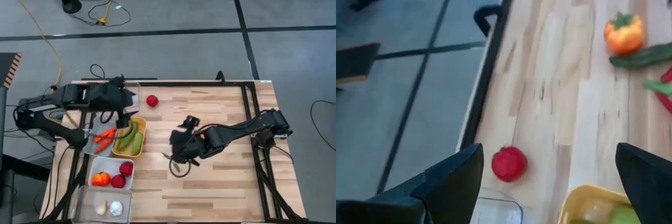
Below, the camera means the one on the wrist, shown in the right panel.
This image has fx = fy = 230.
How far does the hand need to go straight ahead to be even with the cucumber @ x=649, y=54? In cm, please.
35 cm
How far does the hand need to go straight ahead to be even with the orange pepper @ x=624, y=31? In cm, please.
36 cm
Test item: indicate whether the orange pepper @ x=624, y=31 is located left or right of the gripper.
right
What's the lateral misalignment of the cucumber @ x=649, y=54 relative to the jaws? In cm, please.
right by 22 cm
